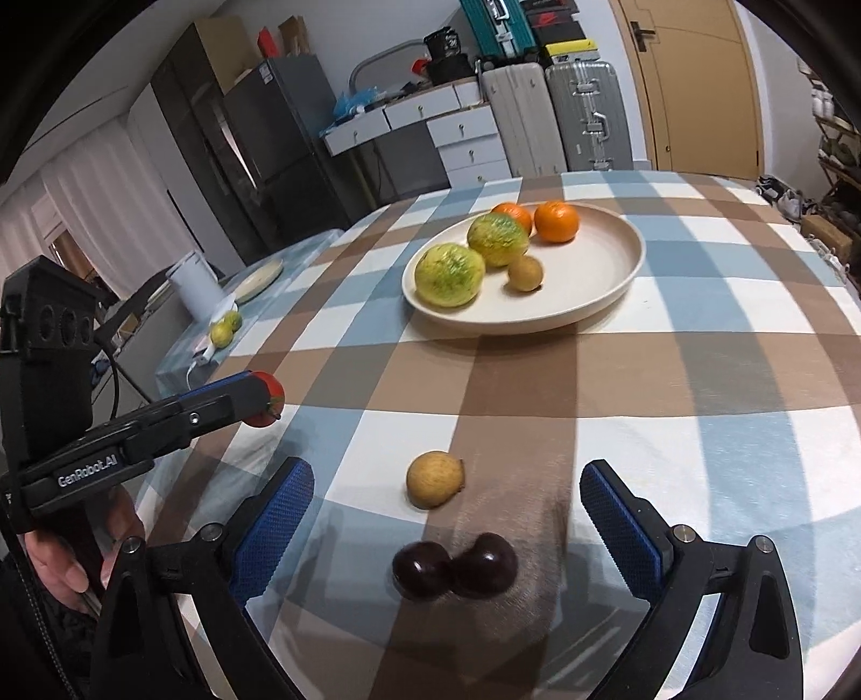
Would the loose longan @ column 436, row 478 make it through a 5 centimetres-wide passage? yes
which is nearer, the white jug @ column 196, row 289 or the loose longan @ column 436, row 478 The nearer one is the loose longan.
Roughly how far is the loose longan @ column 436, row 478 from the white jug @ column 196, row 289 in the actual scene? It comes to 110.1 centimetres.
